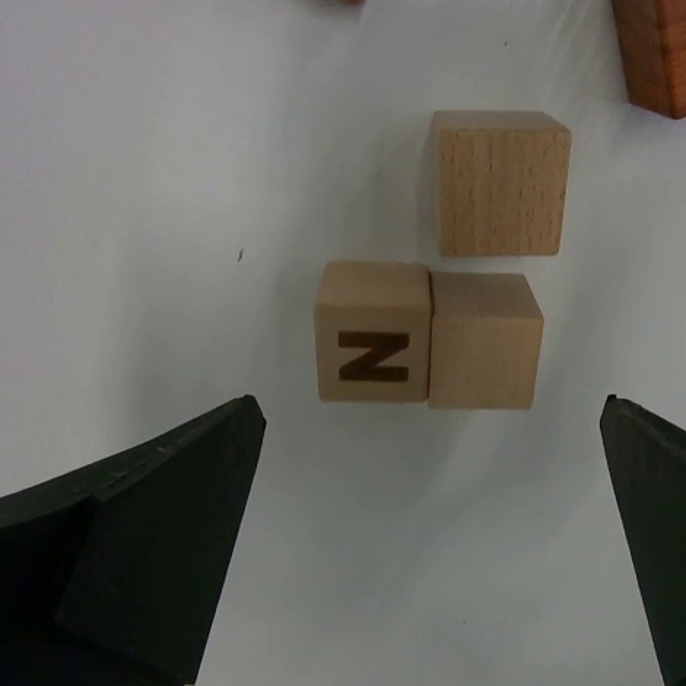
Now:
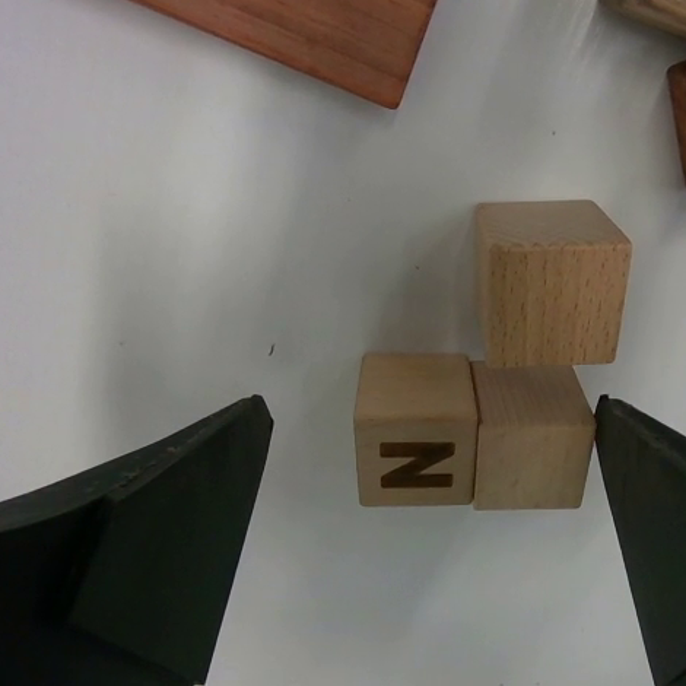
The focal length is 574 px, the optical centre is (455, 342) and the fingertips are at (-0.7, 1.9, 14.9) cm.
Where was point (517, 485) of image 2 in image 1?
[470, 381]
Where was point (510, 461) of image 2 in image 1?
[463, 356]
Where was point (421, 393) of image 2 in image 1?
[379, 289]
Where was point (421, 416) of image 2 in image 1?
[377, 305]
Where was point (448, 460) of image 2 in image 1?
[403, 352]
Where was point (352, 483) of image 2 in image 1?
[313, 380]
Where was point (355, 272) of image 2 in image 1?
[320, 177]
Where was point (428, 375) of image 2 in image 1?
[387, 278]
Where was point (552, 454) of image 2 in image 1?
[503, 349]
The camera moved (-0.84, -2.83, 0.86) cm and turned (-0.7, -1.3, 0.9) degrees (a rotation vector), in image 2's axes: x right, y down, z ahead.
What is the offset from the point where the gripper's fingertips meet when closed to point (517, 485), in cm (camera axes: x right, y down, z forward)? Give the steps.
In image 1: (470, 381)
Lens distortion: small
Corrected for the turn = (470, 381) rotated by (0.7, 1.3, -0.9) degrees = (484, 374)
Parallax in y = 374 − 485 = -111 px
Pixels from centre = 374 − 342 = 32 px
Depth = (focal length × move down − pixels from centre × move ahead) / parallax = (574 × (-2.83) − 32 × 0.86) / (-111) = (-1624.42 − 27.52) / (-111) = -1651.94 / (-111) = 14.9 cm
Right of the camera = (x − centre x) × depth / focal length = (517 − 455) × 14.9 / 574 = 1.6 cm
Down from the camera = (y − centre y) × depth / focal length = (485 − 342) × 14.9 / 574 = 3.7 cm
From the fingertips = (right, down, depth) − fingertips = (1.6, 3.7, 14.9) − (-0.7, 1.9, 14.9) = (2.3, 1.8, 0.0) cm
Would the fingertips close on that exact spot? maybe
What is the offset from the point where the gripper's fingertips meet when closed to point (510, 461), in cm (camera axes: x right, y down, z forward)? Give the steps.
In image 1: (463, 356)
Lens distortion: small
Corrected for the turn = (463, 356) rotated by (0.7, 1.3, -0.9) degrees = (476, 349)
Parallax in y = 349 − 461 = -112 px
Pixels from centre = 349 − 342 = 7 px
Depth = (focal length × move down − pixels from centre × move ahead) / parallax = (574 × (-2.83) − 7 × 0.86) / (-112) = (-1624.42 − 6.02) / (-112) = -1630.44 / (-112) = 14.6 cm
Right of the camera = (x − centre x) × depth / focal length = (510 − 455) × 14.6 / 574 = 1.4 cm
Down from the camera = (y − centre y) × depth / focal length = (461 − 342) × 14.6 / 574 = 3.0 cm
From the fingertips = (right, down, depth) − fingertips = (1.4, 3.0, 14.6) − (-0.7, 1.9, 14.9) = (2.1, 1.1, -0.3) cm
Would the fingertips close on that exact spot? maybe
